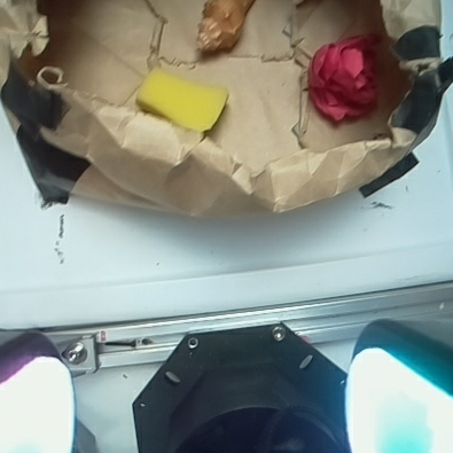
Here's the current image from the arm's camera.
Give the depth of the red paper relative to the camera.
23.9 centimetres.
How much jaw opening does the red paper require?
4.7 centimetres.
What depth would a depth sensor at the camera report for the yellow sponge?
25.7 centimetres.
camera to the brown spiral shell distance pls
26.8 centimetres.
